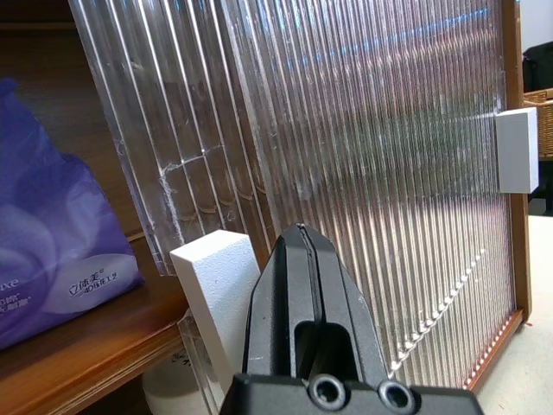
<question>So is the white door handle located at column 217, row 277 further from the camera than 4.8 inches, would you say?</question>
<answer>nope</answer>
<question>What depth does the camera see the spot at column 489, row 395 at?</question>
<answer>About 9.1 inches.</answer>
<question>How far is the spot at column 384, row 271 from where the picture was taken?</question>
<answer>That's 6.1 inches.</answer>
<question>What is the true 3D distance from the white door handle located at column 217, row 277 to the spot at column 390, row 38?</question>
<answer>They're about 5.2 inches apart.</answer>
<question>What depth does the camera see the spot at column 422, row 170 at?</question>
<answer>Close to 6.7 inches.</answer>
<question>please estimate depth for the spot at column 259, row 361</question>
<answer>Estimated at 2.5 inches.</answer>
<question>Tell me the distance between the spot at column 422, row 170 and the spot at column 384, row 271.</question>
<answer>About 2.2 inches.</answer>
